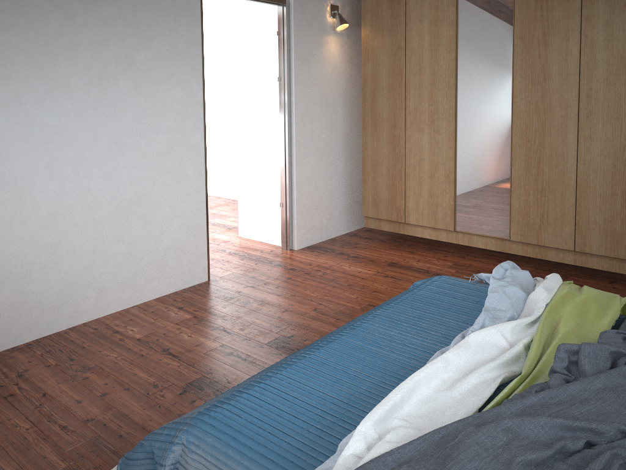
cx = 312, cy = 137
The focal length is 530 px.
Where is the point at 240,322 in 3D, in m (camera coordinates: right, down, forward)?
(-0.42, 1.06, 3.09)

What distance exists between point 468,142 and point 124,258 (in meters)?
2.59

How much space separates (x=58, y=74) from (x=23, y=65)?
18 centimetres

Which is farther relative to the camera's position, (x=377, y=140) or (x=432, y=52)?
(x=377, y=140)

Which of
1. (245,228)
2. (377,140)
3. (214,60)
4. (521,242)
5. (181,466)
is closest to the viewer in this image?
(181,466)

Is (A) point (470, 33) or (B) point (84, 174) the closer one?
(B) point (84, 174)

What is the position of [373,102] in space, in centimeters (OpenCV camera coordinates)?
(52, -31, 461)

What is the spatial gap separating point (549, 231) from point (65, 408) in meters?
3.12

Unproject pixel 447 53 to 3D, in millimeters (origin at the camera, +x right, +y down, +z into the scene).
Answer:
(1042, -656, 4141)

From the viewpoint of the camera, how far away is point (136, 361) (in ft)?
8.65

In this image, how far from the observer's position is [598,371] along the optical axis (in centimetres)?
162

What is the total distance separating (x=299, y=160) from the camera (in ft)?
14.8

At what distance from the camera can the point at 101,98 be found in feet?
10.3

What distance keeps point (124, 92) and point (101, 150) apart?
1.24ft

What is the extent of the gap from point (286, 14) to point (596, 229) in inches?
109

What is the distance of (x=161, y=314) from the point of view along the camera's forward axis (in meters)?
3.21

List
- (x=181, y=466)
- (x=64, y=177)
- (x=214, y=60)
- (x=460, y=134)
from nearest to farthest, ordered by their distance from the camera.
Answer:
(x=181, y=466) → (x=64, y=177) → (x=460, y=134) → (x=214, y=60)

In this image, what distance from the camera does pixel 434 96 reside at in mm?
4235

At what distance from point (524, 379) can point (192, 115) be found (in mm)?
2589

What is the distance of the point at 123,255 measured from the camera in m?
3.28

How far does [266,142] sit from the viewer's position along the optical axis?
15.3 feet

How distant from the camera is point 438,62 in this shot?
4.19 meters

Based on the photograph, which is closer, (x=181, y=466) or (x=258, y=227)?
(x=181, y=466)
